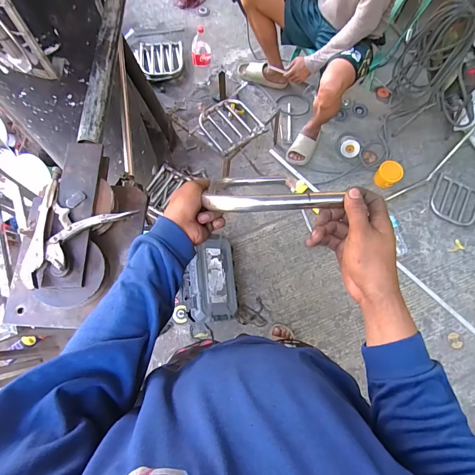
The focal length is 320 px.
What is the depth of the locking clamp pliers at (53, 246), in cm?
56.7
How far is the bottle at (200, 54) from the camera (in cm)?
169.8
